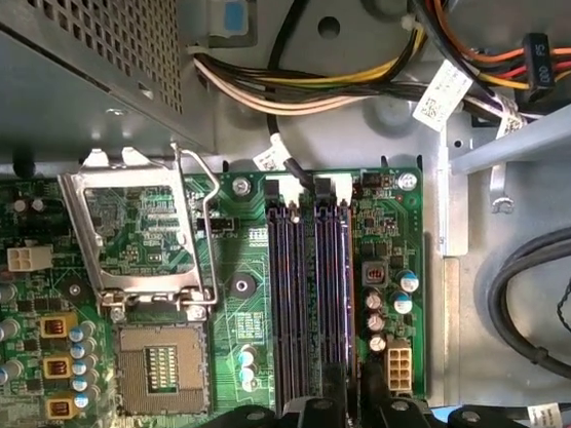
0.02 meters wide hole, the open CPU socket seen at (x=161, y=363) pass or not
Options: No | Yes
No
